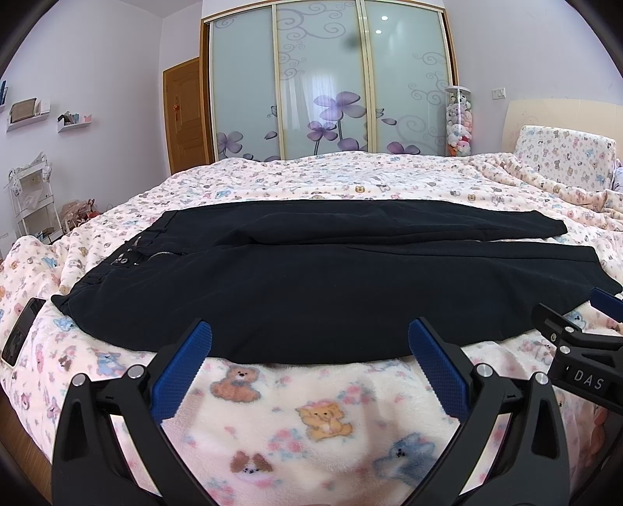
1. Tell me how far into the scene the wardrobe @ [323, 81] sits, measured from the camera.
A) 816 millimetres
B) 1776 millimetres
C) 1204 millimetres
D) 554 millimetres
B) 1776 millimetres
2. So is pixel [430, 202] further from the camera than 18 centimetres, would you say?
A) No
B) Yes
B) Yes
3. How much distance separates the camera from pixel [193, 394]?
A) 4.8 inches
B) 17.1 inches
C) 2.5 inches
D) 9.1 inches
A) 4.8 inches
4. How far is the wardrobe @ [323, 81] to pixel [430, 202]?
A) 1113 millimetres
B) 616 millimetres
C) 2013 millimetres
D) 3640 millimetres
C) 2013 millimetres
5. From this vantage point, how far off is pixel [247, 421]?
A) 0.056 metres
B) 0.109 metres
B) 0.109 metres
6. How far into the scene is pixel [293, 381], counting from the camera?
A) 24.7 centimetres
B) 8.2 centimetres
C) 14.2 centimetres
C) 14.2 centimetres
